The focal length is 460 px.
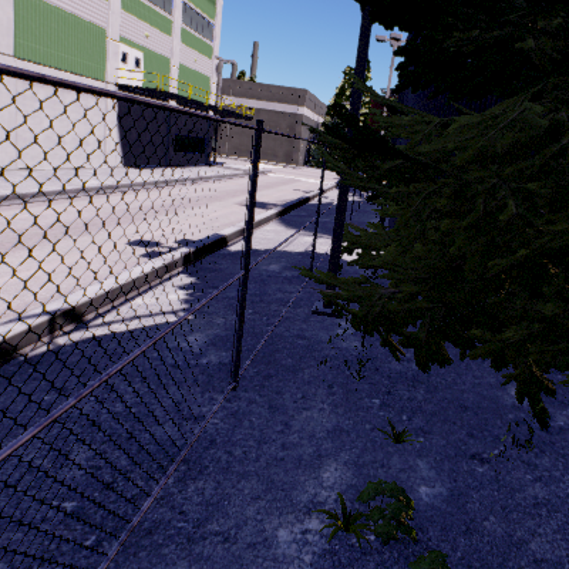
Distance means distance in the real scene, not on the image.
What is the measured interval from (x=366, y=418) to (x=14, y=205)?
48.1ft

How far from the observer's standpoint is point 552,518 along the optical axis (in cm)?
399

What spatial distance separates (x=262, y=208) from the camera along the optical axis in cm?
2168

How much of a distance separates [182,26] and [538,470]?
130 feet

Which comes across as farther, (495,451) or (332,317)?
(332,317)

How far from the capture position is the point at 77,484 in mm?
4171

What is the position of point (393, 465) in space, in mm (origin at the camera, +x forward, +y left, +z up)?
(4572, -1114, -1790)

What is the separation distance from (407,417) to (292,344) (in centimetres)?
225

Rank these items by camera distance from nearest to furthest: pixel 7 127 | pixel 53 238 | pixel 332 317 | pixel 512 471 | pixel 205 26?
1. pixel 512 471
2. pixel 332 317
3. pixel 53 238
4. pixel 7 127
5. pixel 205 26

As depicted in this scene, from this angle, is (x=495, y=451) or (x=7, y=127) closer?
(x=495, y=451)

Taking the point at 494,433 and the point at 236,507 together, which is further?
the point at 494,433

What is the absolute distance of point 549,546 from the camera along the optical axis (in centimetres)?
370

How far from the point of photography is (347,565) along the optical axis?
11.5ft

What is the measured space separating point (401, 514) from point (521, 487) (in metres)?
1.55

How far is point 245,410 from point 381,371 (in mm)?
2144

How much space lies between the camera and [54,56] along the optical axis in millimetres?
24155

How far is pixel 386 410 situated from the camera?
5521mm

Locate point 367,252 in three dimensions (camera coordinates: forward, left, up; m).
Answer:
(8.49, -1.62, 0.63)

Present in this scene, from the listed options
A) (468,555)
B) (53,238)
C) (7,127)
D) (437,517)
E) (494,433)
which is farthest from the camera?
(7,127)

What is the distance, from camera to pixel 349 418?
5.30 meters

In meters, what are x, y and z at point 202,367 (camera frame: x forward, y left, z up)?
(6.21, 1.00, -1.05)

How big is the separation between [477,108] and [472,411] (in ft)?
31.8

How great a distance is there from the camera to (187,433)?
4894 millimetres
